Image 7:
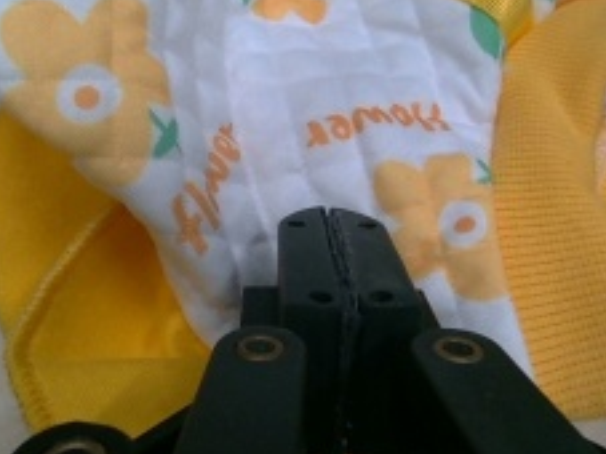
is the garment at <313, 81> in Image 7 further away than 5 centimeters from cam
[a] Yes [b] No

a

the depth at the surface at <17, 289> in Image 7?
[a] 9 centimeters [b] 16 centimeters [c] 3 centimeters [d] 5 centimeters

a

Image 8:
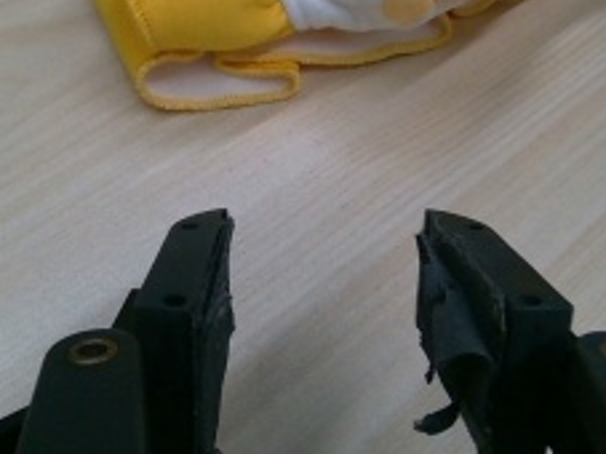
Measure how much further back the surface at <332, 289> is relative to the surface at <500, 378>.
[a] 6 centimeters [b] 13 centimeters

a

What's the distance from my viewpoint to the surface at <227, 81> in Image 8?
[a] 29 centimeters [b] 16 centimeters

b

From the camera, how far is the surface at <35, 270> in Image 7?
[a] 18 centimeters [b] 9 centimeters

b

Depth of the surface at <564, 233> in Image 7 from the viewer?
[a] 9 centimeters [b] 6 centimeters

a

